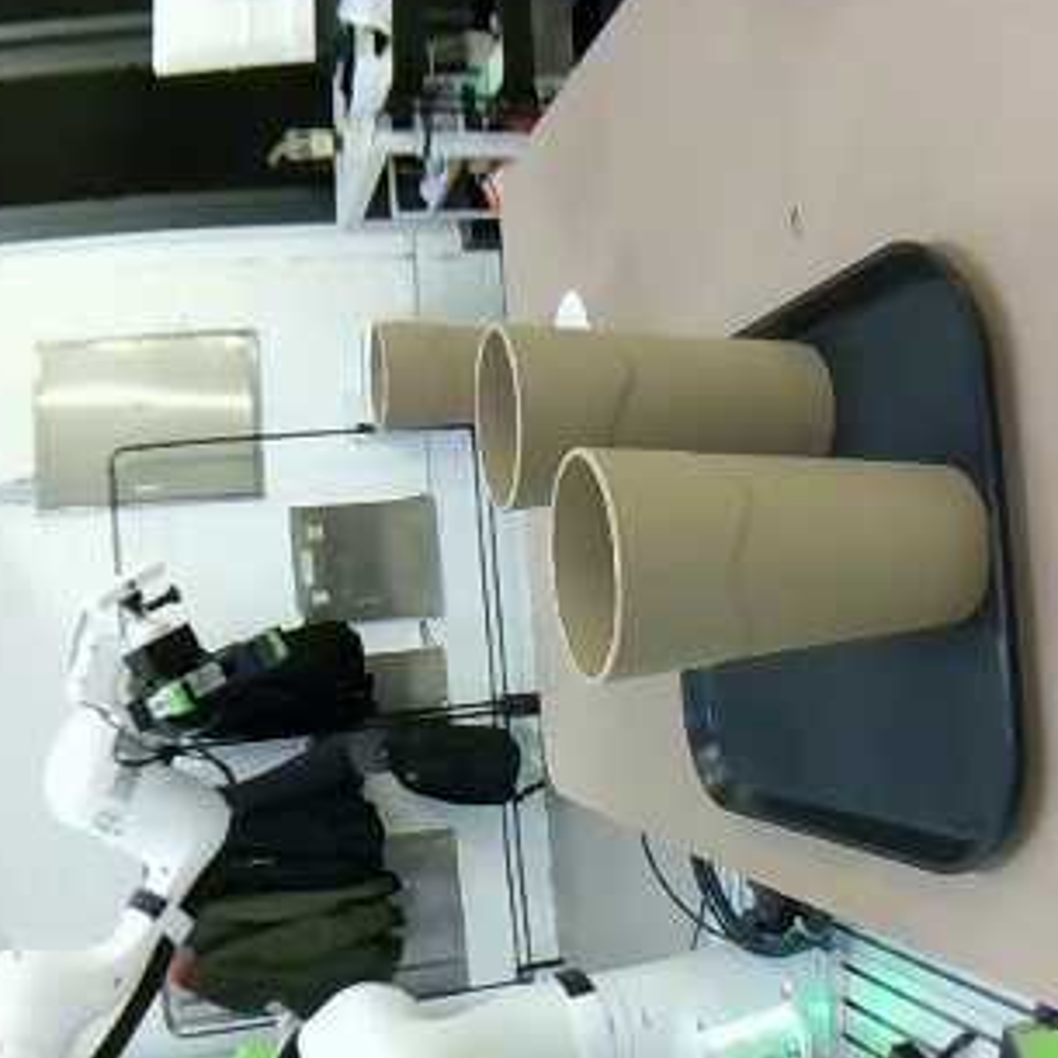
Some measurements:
Where would you grab the cup, its left or right side, to pull it in toward the middle of the image?
A) right B) left
B
The cup gets reached by a sideways scan starting at the image centre if the scan goes which way, right or left?
A) right B) left
A
Want the black tray at (879,744) closer to the image centre? Push it from which side, left or right?
A) left B) right
B
